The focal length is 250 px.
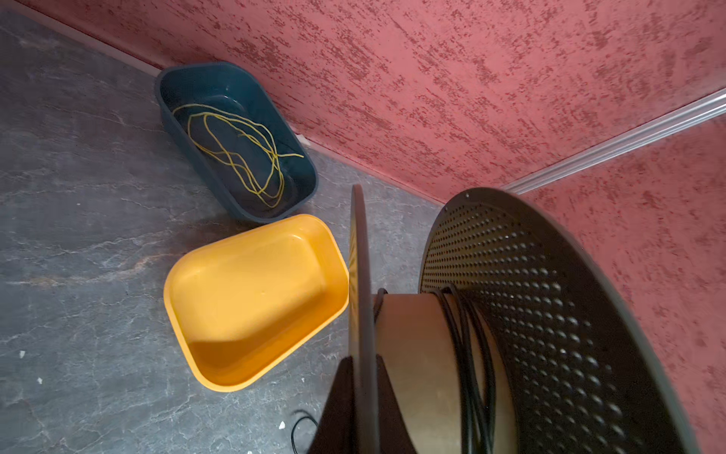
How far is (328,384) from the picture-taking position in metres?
0.430

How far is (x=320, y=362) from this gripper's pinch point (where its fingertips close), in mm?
383

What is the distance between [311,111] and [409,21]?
0.756 feet

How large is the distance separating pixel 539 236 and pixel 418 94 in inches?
17.98

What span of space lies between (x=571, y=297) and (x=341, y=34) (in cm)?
42.7

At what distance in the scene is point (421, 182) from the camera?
2.534ft

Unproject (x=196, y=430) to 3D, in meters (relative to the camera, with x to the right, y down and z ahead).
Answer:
(-0.199, 0.232, 0.309)

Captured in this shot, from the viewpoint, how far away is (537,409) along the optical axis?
90 millimetres

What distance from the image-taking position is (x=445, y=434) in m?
0.095

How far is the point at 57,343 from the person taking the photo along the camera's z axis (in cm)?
26.1

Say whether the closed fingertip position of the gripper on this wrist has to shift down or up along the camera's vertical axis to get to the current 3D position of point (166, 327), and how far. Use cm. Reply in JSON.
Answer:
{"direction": "down", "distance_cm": 6.9}

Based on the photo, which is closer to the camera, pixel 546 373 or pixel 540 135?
pixel 546 373

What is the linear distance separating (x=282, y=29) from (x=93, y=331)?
427mm

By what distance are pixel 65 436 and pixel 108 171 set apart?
271 mm

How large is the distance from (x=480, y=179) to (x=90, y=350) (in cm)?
86.7

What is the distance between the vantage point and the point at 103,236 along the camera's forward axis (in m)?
0.307

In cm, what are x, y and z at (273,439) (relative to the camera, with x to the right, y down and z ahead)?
(-12.1, 28.0, 35.7)

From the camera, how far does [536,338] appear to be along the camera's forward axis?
0.092 meters

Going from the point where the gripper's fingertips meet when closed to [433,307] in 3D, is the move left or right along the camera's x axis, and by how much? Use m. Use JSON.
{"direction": "right", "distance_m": 0.037}

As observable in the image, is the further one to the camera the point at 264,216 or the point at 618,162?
the point at 618,162

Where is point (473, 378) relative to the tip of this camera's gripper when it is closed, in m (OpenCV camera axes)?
(0.046, 0.006, 0.006)

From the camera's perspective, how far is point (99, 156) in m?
0.327

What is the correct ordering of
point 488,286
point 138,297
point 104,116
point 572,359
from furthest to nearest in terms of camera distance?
point 104,116 → point 138,297 → point 488,286 → point 572,359

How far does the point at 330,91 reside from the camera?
47.2cm

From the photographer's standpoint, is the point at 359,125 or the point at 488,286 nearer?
the point at 488,286

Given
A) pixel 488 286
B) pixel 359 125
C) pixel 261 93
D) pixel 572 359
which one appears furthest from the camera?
pixel 359 125

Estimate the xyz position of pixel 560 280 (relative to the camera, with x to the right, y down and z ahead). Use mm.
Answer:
(65, 17, 83)
